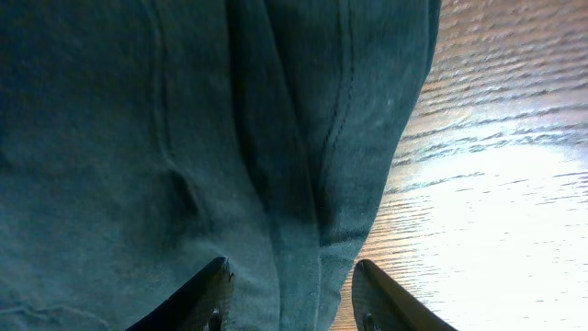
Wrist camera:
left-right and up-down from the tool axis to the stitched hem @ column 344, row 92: right by 15 mm, up by 54 mm
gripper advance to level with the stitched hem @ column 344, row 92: 16 mm
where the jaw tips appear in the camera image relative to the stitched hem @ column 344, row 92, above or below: below
